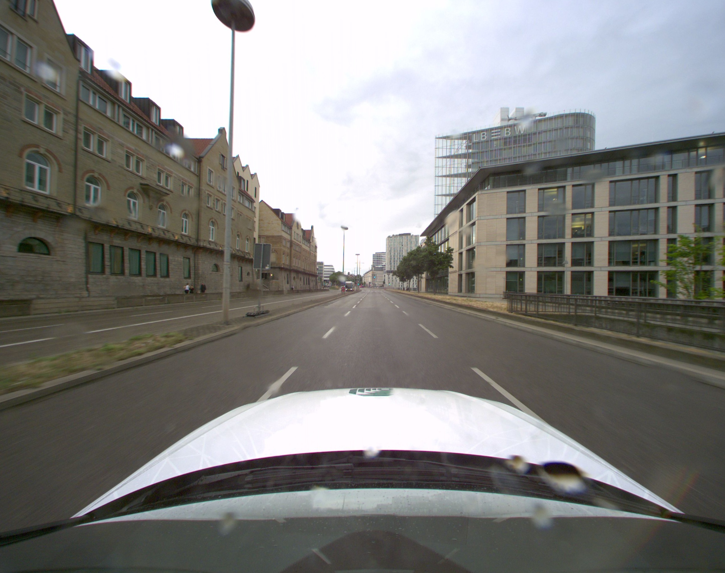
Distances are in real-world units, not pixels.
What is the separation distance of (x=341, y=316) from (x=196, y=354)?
808 centimetres

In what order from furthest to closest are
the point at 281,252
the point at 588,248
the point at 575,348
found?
the point at 281,252 → the point at 588,248 → the point at 575,348

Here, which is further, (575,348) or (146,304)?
(146,304)

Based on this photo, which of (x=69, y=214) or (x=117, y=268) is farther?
(x=117, y=268)

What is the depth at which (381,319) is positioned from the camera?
12.7 metres

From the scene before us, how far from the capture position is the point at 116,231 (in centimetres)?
2152

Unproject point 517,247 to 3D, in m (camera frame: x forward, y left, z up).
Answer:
(37.50, -20.68, 5.11)

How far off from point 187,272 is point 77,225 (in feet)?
38.9

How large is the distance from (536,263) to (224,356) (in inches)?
1559

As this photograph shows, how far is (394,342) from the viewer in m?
7.31

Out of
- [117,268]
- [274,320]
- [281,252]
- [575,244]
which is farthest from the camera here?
[281,252]

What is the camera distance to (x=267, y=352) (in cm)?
624

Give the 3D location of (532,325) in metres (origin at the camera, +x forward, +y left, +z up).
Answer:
(9.25, -5.62, -1.36)

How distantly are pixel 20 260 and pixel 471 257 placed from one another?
1756 inches

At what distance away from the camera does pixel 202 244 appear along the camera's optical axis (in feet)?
105

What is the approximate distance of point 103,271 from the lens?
813 inches

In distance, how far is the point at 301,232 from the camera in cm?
7580

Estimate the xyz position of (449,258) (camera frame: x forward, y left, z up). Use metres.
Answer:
(42.18, -12.69, 4.09)

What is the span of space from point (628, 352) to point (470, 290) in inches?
1550

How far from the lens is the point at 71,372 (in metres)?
4.50

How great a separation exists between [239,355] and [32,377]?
296 centimetres

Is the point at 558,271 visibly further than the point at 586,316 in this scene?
Yes

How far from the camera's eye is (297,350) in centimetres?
661
